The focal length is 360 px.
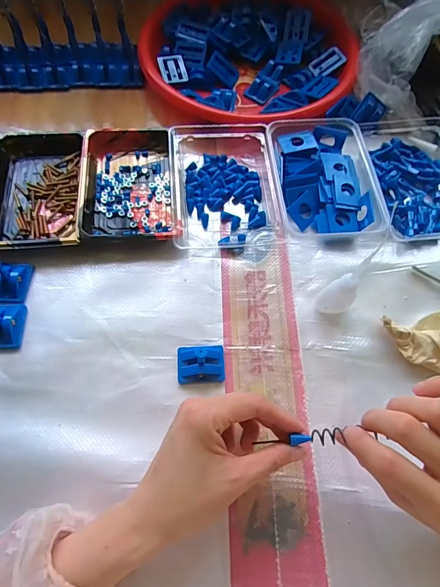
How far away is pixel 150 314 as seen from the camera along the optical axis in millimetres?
368

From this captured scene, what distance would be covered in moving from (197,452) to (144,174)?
33.2 cm

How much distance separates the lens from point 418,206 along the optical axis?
42.6 cm

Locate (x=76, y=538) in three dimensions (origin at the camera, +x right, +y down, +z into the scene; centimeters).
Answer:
(-9.7, 16.6, 24.5)

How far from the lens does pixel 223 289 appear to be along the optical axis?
1.260ft

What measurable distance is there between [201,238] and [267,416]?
21.6 centimetres

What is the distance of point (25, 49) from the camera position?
520 millimetres

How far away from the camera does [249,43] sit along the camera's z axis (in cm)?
53.6

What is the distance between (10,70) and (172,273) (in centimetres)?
39.5

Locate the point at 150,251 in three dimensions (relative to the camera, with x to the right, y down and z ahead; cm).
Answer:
(-7.7, -4.6, 40.4)

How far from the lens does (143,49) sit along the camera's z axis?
503 mm

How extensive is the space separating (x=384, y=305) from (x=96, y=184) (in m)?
0.35

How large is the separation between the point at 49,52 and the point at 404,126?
510mm

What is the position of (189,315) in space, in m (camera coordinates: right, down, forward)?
(-0.032, 0.023, 0.372)

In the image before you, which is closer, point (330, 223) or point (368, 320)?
point (368, 320)

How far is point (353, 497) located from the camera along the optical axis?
0.993 ft

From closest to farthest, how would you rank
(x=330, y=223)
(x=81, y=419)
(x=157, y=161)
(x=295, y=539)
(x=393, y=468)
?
(x=393, y=468)
(x=295, y=539)
(x=81, y=419)
(x=330, y=223)
(x=157, y=161)

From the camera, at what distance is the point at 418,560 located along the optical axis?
0.931ft

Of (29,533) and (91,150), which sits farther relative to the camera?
(91,150)

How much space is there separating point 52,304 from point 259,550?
291mm

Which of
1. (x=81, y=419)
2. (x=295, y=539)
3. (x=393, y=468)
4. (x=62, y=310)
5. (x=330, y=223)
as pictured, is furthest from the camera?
(x=330, y=223)

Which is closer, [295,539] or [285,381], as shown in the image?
[295,539]

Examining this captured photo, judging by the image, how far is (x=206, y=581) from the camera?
278 mm
